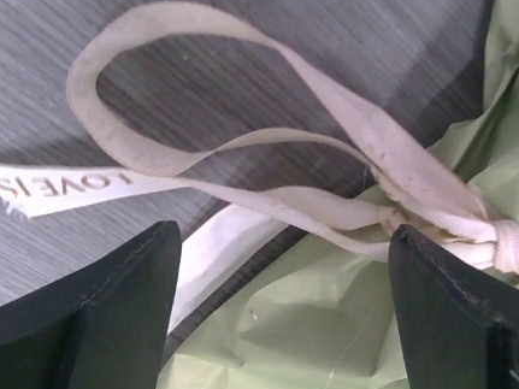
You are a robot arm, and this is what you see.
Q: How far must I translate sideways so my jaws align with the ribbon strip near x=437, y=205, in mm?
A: Right by 46 mm.
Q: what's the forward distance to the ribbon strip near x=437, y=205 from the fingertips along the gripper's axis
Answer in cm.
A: ~0.9 cm.
